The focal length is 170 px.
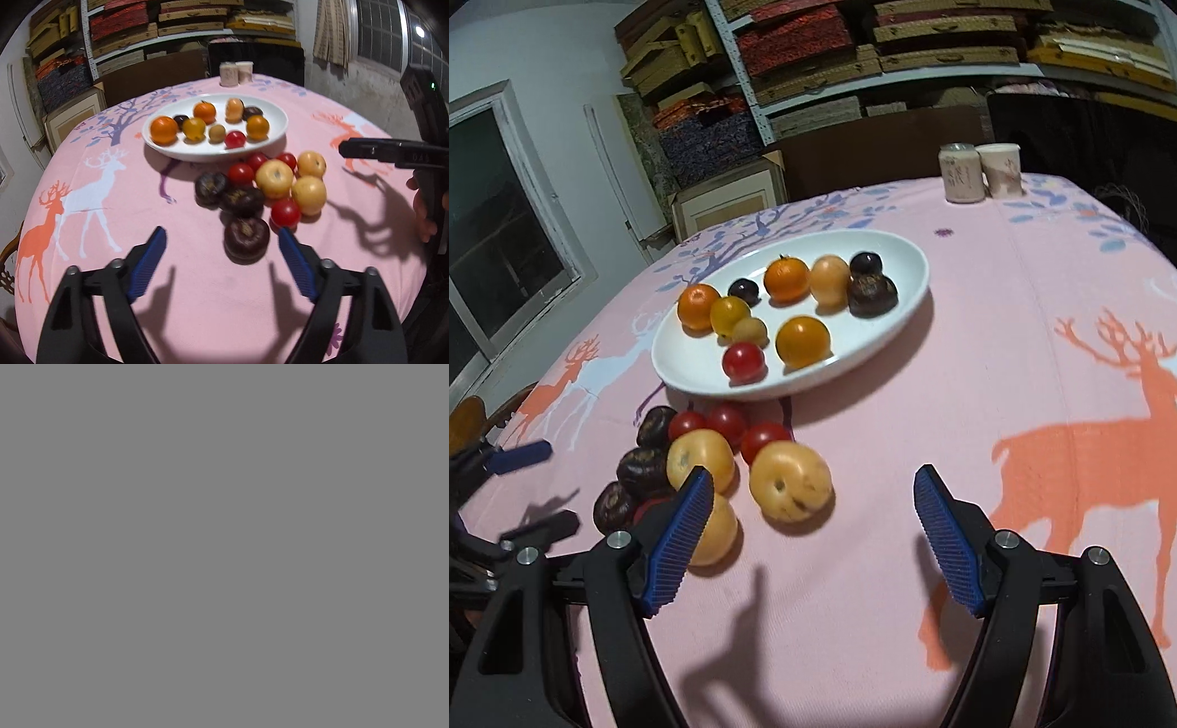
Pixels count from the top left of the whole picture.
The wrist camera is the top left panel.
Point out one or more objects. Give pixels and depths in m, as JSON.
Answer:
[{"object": "white plate", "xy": [213, 157], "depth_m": 0.205}]

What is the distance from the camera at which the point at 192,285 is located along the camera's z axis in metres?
0.129

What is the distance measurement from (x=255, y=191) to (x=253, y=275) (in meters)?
0.079

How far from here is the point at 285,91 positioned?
487 millimetres

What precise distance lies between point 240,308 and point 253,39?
1830mm

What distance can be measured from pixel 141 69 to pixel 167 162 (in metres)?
1.252

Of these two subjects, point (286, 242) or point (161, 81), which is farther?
point (161, 81)

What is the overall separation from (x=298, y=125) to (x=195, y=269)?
0.326 m

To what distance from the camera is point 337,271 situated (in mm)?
60

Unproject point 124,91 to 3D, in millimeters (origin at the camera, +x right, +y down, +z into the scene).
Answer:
(-760, -724, 1037)

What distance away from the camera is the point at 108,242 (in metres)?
0.156

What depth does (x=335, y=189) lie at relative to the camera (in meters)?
0.193

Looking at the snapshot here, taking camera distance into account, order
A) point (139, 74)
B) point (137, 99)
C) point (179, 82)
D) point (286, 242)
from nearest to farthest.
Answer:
point (286, 242), point (137, 99), point (139, 74), point (179, 82)

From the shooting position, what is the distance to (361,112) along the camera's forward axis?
104.9 centimetres

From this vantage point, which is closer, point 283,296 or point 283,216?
point 283,296

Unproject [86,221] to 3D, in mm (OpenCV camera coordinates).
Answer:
(-180, 49, 173)

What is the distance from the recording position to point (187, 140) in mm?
279

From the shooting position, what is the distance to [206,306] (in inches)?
4.50
